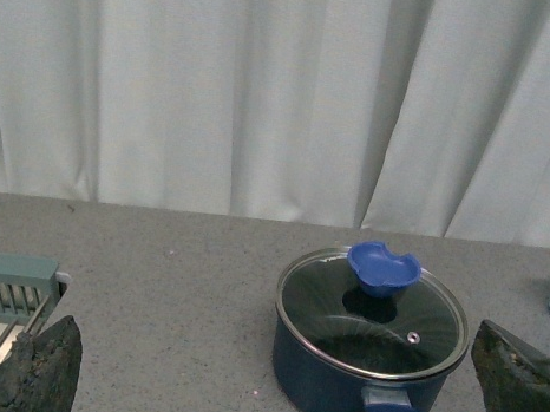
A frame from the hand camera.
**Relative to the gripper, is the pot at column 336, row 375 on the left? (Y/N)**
N.

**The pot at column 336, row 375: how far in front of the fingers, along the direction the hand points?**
19.2 cm.

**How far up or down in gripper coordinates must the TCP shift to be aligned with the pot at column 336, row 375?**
20.5 cm down.

